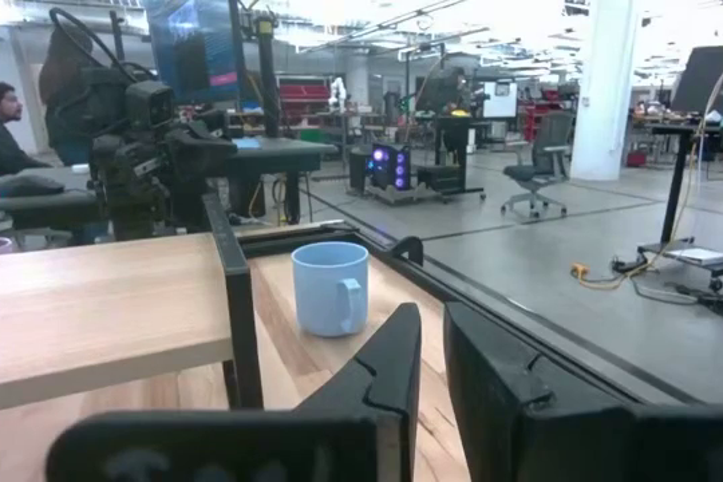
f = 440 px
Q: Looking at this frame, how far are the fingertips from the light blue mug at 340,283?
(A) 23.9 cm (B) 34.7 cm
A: (B) 34.7 cm
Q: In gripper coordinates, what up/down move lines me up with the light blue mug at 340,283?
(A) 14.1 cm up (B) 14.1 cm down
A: (B) 14.1 cm down
